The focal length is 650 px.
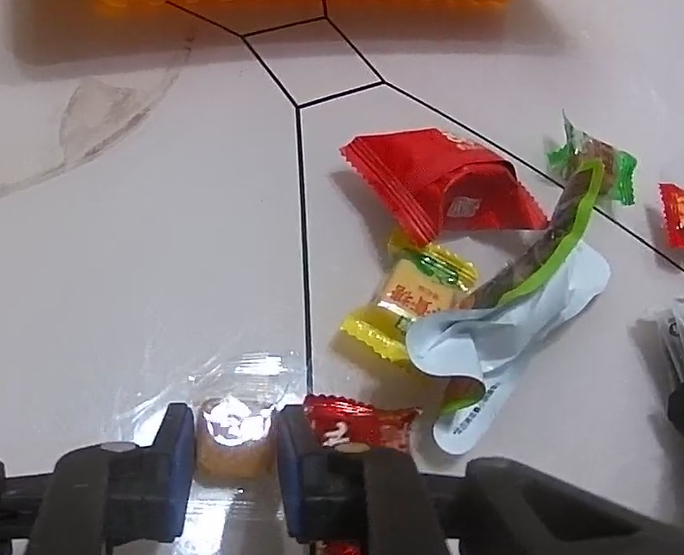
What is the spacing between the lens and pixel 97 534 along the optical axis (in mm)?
71

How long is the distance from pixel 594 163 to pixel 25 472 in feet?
0.712

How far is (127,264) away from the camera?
0.193m

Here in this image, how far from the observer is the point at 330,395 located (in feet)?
0.628

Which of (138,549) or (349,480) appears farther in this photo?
(138,549)

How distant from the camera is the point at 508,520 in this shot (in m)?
0.080

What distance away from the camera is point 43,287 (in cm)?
18.1

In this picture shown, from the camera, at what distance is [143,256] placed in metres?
0.196

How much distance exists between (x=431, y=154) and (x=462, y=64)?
0.100 metres

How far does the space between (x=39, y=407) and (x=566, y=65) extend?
0.975 ft

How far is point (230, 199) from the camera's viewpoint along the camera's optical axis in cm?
21.6

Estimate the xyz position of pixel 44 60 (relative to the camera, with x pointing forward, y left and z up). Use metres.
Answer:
(0.223, 0.115, 0.086)

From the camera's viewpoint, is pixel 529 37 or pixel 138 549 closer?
pixel 138 549

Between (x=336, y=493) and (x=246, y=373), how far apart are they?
3.59 inches

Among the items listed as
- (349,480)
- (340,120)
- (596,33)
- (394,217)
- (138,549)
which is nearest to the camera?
(349,480)

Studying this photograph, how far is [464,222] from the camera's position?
0.751 ft

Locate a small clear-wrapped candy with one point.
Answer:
(232,438)

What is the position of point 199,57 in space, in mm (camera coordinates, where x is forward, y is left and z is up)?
(245, 56, 89)
